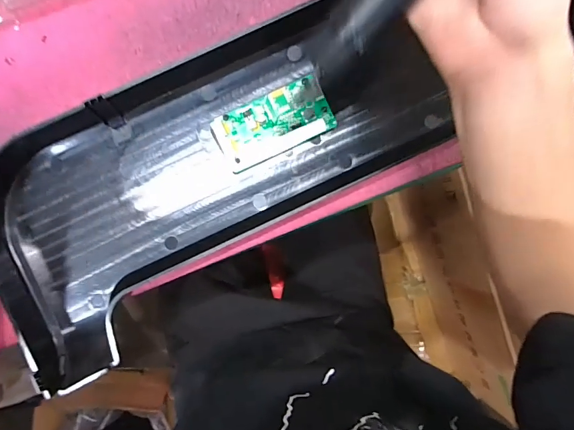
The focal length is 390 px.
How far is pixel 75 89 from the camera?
1.072 feet

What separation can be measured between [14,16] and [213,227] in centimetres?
23.6

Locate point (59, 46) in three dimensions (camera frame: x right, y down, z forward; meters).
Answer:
(-0.193, -0.142, 0.324)

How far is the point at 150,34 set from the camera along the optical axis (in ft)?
1.095

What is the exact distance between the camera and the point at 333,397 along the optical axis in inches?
15.27

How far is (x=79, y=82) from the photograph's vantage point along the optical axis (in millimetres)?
328

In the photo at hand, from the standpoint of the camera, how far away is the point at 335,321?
1.714ft

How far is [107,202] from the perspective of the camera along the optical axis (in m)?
0.316

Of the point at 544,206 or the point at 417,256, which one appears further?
the point at 417,256

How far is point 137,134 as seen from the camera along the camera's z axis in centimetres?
32.2

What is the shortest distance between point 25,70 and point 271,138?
21.5cm

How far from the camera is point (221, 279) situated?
53.0 centimetres

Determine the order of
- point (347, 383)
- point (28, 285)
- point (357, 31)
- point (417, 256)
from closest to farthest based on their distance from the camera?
1. point (357, 31)
2. point (28, 285)
3. point (347, 383)
4. point (417, 256)

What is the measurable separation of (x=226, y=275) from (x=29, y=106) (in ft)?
1.013

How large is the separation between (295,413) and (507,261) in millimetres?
228

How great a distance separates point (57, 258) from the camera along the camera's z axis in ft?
1.007

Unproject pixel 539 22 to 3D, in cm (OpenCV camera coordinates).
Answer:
(11.5, -8.8, 20.0)

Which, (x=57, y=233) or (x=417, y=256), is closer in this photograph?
(x=57, y=233)

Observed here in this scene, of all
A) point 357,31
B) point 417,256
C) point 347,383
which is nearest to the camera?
point 357,31

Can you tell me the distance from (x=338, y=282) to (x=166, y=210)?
35.0 cm

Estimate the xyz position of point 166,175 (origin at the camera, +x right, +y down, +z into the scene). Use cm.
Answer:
(-10.3, -3.3, 32.6)

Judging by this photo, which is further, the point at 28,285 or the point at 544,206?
the point at 28,285

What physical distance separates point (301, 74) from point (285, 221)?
0.405 feet
